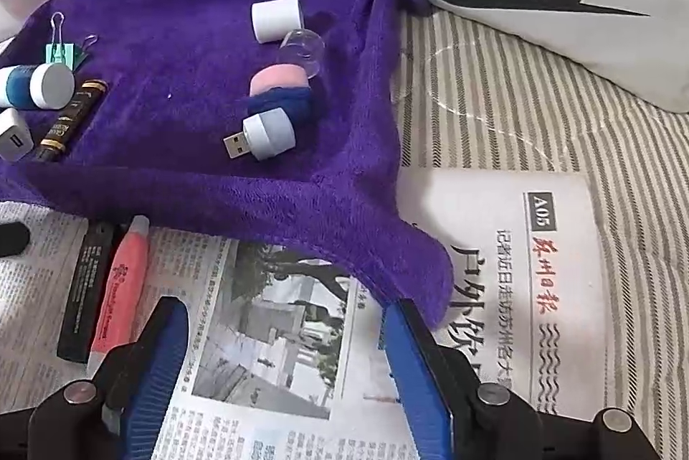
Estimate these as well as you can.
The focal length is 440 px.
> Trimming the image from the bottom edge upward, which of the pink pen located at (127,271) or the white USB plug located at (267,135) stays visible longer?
The white USB plug.
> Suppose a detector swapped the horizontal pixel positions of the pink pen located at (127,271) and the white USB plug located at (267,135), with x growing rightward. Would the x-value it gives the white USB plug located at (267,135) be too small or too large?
Too small.
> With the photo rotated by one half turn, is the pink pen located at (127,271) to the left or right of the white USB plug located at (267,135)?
Right.
